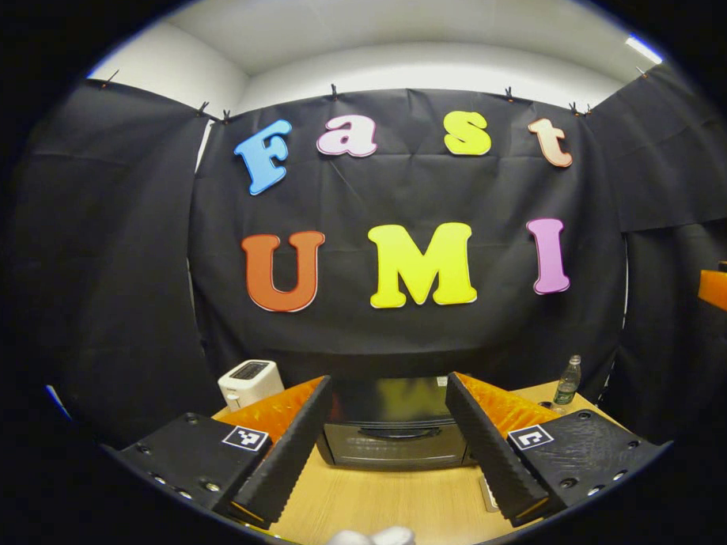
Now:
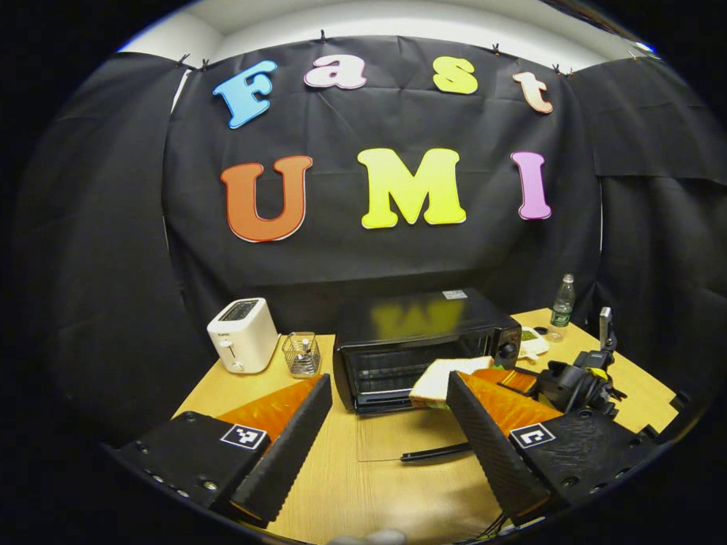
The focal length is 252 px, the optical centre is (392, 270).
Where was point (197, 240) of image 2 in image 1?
[219, 300]
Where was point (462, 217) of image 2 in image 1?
[472, 297]
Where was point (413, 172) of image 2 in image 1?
[423, 250]
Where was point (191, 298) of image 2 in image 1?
[212, 351]
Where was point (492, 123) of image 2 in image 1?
[507, 187]
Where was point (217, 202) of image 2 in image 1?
[239, 269]
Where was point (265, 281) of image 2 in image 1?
[279, 346]
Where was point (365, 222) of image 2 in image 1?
[374, 302]
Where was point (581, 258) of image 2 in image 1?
[601, 326]
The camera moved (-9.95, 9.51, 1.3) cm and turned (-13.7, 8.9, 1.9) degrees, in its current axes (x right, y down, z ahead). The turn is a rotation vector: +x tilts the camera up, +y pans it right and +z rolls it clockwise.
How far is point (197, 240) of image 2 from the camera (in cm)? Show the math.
In image 1: (219, 300)
Lens distortion: too large to triangulate
Depth by eye ~ 69.5 cm
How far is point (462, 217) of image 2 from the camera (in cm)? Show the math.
In image 1: (472, 297)
Lens distortion: too large to triangulate
Depth by eye ~ 84.5 cm
